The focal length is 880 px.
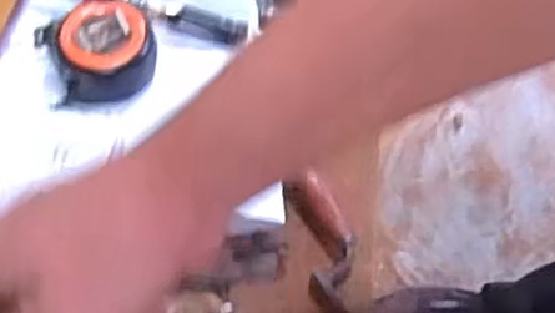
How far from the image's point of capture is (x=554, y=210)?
1.289 meters

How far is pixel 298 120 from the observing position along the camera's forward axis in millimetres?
318

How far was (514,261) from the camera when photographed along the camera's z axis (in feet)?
4.047

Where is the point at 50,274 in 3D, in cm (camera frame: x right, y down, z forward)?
(-8.3, 4.3, 31.4)

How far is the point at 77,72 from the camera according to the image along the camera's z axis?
1.642ft

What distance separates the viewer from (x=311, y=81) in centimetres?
31.5

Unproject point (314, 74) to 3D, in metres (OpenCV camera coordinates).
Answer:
(0.013, -0.029, 0.315)

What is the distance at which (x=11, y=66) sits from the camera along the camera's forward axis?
1.746 ft

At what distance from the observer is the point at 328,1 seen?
1.026 ft

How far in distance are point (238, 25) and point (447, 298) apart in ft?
2.400

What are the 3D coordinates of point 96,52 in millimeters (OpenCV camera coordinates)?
(-105, -60, 506)

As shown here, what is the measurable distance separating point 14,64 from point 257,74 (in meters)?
0.269

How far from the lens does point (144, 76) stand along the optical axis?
0.526m

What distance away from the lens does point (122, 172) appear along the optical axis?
1.134ft
